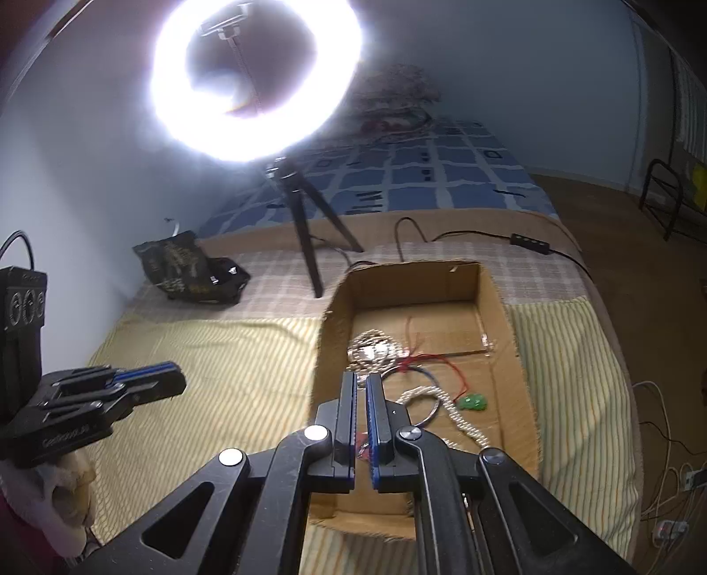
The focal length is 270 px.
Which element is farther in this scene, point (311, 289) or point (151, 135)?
point (151, 135)

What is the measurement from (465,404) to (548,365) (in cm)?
10.9

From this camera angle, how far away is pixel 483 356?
27.0cm

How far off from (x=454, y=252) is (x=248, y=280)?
0.355 metres

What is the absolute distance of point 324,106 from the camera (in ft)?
0.786

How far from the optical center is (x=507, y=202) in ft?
1.620

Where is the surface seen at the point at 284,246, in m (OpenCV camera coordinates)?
(-0.137, -0.119, 0.510)

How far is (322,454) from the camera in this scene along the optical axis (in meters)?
0.074

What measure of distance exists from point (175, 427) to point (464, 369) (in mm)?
376

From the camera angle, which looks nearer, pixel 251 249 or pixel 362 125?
pixel 251 249

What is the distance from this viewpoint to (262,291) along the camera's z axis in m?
0.434

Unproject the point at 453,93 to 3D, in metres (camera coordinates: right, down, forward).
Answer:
(0.515, -1.120, 1.033)

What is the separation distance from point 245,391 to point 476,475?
1.005 ft

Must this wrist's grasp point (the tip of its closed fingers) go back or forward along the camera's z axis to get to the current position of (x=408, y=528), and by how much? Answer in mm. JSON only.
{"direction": "forward", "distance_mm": 19}

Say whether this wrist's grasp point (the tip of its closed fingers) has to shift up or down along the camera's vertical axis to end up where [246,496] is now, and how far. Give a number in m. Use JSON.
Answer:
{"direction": "down", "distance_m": 0.017}

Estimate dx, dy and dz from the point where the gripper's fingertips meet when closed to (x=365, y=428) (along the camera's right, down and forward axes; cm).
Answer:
(0.9, 8.0, 11.6)

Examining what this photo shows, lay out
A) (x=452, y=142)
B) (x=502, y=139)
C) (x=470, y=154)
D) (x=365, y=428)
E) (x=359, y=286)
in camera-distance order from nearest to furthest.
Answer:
(x=365, y=428), (x=359, y=286), (x=470, y=154), (x=452, y=142), (x=502, y=139)

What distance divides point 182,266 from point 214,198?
22.79 inches

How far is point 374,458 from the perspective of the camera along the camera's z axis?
0.073 m

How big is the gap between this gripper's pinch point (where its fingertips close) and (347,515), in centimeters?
15.7

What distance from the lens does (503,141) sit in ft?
3.824

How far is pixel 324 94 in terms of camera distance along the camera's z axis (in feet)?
0.743

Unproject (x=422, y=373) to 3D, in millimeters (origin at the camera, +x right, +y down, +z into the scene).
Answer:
(71, 69, 275)

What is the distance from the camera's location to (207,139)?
269 mm

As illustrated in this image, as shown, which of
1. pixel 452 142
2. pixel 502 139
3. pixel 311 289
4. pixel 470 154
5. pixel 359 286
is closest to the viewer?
pixel 359 286

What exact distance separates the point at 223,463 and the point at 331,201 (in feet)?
2.140

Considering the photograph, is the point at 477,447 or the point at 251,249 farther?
the point at 251,249
